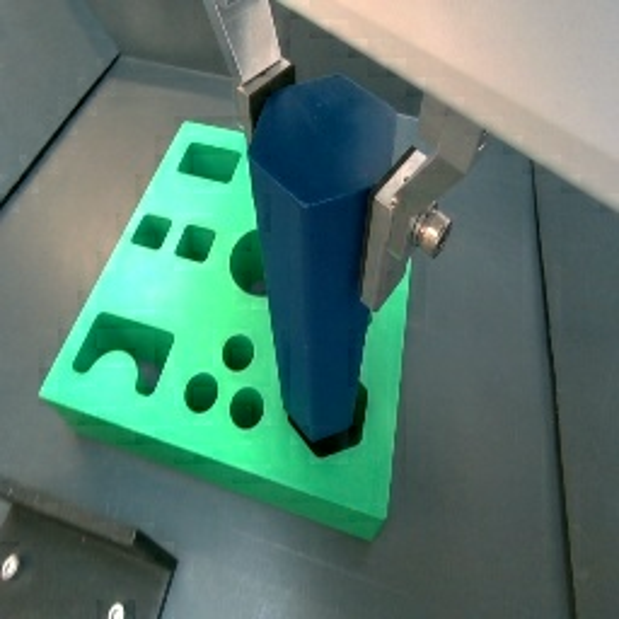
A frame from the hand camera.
From the viewpoint of this photo, the spot at pixel (446, 349) is 315 mm away.
Of the spot at pixel (100, 122) and the spot at pixel (470, 267), the camera is farther from the spot at pixel (100, 122).
The range from the camera to the spot at pixel (272, 477) is 220 mm.
